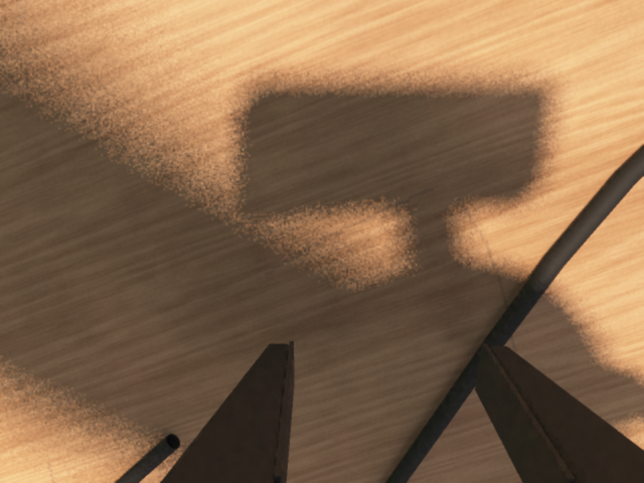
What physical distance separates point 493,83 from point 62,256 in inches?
4.09

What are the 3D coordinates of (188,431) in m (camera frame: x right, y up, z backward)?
(-0.036, -0.052, -0.120)

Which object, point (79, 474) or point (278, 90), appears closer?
point (278, 90)

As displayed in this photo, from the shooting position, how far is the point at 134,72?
0.091 m

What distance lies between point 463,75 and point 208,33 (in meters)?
0.053

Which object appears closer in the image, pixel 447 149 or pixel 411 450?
pixel 447 149

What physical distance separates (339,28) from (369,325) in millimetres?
68

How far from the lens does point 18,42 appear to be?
3.48 inches

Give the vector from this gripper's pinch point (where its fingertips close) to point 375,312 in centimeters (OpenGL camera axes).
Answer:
(-0.1, 1.1, -1.0)

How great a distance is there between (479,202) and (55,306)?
0.104m

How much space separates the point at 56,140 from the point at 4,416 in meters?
0.077

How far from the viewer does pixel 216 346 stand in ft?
0.366

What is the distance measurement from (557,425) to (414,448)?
54 millimetres

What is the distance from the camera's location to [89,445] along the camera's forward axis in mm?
121

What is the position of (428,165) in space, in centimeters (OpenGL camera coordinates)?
(2.4, 1.7, -9.8)

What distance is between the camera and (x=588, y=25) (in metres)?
0.089

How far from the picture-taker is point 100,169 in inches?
3.81

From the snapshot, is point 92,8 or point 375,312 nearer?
point 92,8

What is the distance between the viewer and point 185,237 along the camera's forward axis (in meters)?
0.102

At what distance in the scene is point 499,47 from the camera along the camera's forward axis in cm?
9.0

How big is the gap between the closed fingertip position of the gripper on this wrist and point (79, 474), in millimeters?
94

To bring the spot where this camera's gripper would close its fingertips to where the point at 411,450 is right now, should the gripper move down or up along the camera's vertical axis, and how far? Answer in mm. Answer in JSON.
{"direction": "down", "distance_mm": 29}

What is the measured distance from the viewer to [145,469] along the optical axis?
0.388ft

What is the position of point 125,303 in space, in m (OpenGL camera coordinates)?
(-0.048, -0.015, -0.107)
